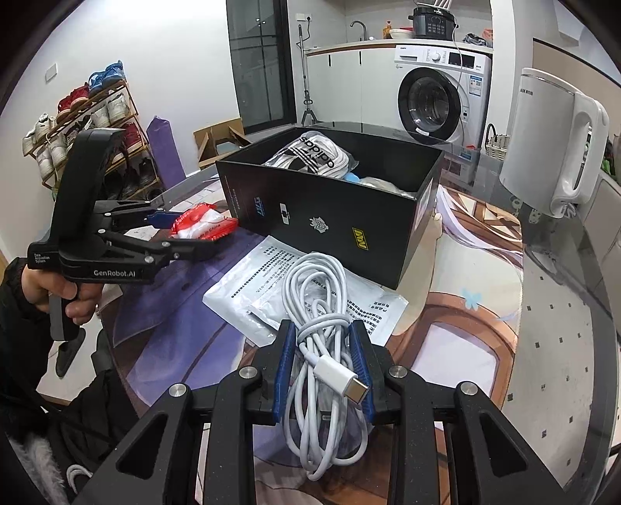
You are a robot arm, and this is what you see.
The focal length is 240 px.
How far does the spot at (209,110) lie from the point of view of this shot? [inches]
Around 45.1 in
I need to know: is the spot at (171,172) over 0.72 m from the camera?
Yes
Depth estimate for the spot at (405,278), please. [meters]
Around 0.174 m
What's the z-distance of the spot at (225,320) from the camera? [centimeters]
Around 15.6 cm
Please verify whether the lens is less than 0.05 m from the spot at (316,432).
No
